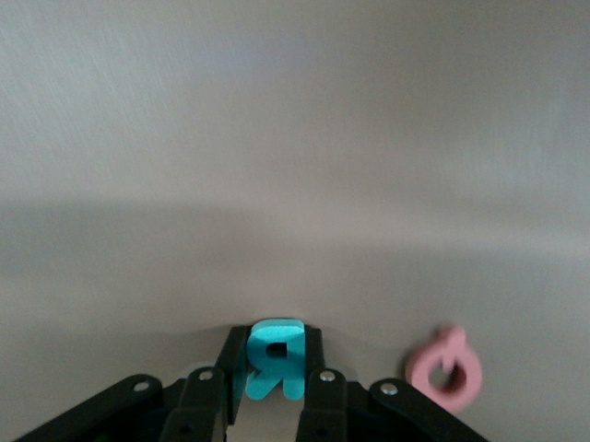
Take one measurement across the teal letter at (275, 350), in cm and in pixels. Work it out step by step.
Actual size ≈ 2.8 cm
Edge pixels: (275, 319), (275, 387)
Apparent size = 387 - 319 = 68 px
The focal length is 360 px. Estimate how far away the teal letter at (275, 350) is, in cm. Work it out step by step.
Depth = focal length × actual size / apparent size = 360 × 2.8 / 68 = 14.8 cm
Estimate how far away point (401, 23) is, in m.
0.144
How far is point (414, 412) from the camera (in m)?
0.098
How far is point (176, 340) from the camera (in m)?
0.156
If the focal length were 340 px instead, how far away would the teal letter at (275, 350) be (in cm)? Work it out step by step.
Depth = focal length × actual size / apparent size = 340 × 2.8 / 68 = 14.0 cm
